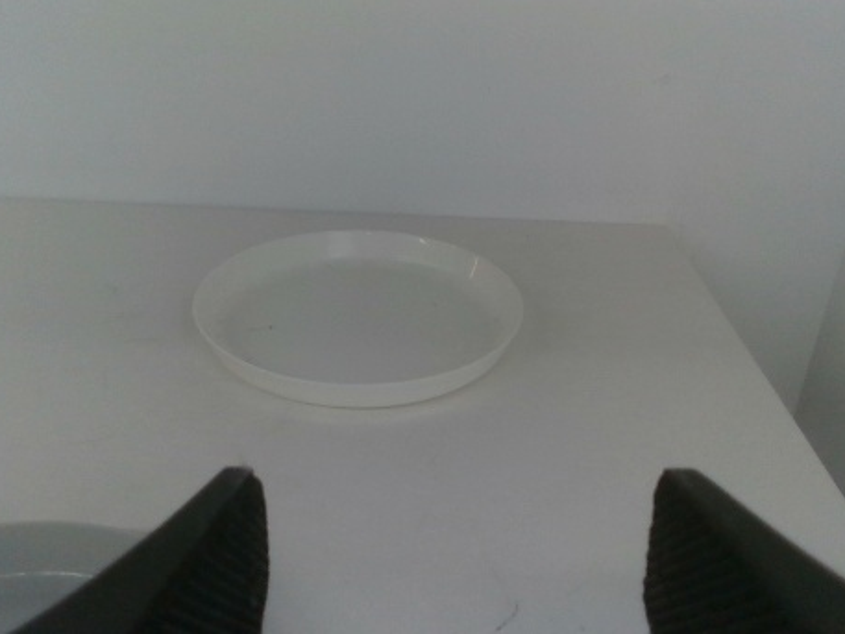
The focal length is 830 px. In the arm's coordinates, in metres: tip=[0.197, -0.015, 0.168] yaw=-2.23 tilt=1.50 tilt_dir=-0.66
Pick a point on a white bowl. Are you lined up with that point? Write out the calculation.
White bowl: at (359, 315)
Going straight down, the gripper lands: below the image
Error right in the image ≈ -0.041 m
Error up in the image ≈ 0.355 m
Image right, in the arm's axes = (cos(yaw), sin(yaw)) = (cos(-2.23), sin(-2.23)) = (-0.612, -0.790)
Image up, in the arm's axes = (-sin(yaw), cos(yaw)) = (0.790, -0.612)
Move = error right · image right + error up · image up = -0.041 · (-0.612, -0.790) + 0.355 · (0.790, -0.612) = (0.306, -0.185) m
Goal = tip + move = (0.197, -0.015) + (0.306, -0.185) = (0.503, -0.200) m
Length of the move = √(0.306² + (-0.185)²) = 0.358 m
Lined up (within 0.02 m)? 0.358 ≥ 0.02, so no
